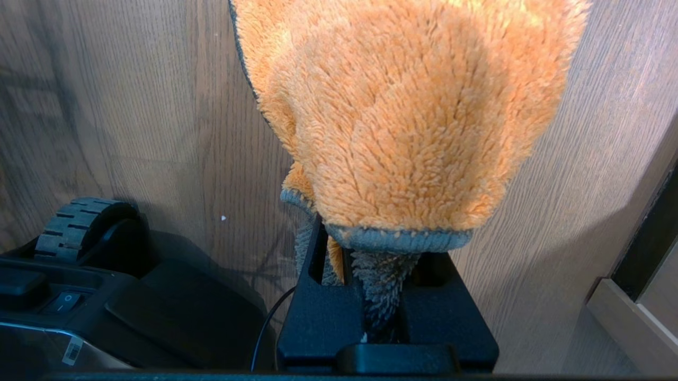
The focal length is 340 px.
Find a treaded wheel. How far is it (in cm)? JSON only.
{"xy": [76, 228], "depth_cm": 40.0}
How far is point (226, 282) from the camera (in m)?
0.543
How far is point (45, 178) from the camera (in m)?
0.485
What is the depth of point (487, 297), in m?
0.524
